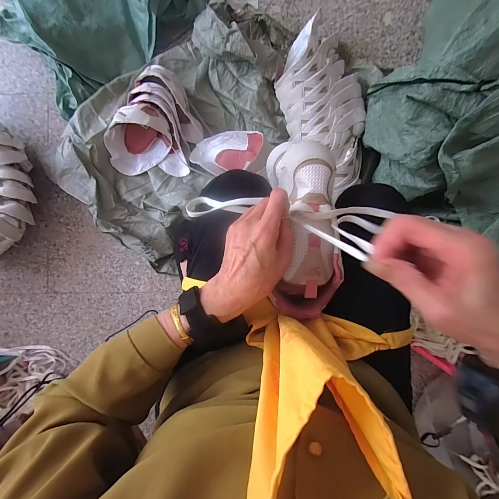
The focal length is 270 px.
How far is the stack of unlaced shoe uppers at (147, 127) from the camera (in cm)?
70.0
